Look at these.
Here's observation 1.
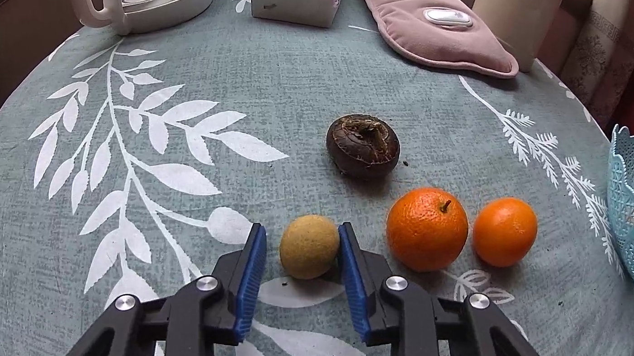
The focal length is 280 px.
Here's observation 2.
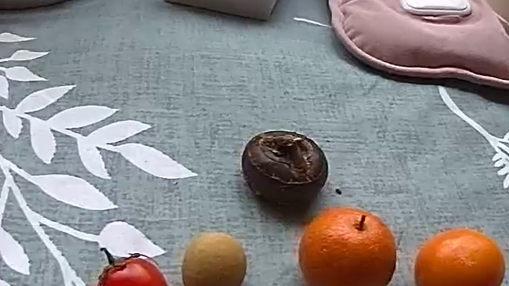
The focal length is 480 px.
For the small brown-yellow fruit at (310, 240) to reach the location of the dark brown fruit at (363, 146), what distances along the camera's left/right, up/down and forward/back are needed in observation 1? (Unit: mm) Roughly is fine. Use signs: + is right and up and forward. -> 29, 39, 35
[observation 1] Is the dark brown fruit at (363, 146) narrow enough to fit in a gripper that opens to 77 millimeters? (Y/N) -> Y
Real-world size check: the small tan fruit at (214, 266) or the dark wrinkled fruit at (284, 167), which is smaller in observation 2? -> small tan fruit
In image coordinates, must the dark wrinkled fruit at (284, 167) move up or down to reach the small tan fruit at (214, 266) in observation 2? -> down
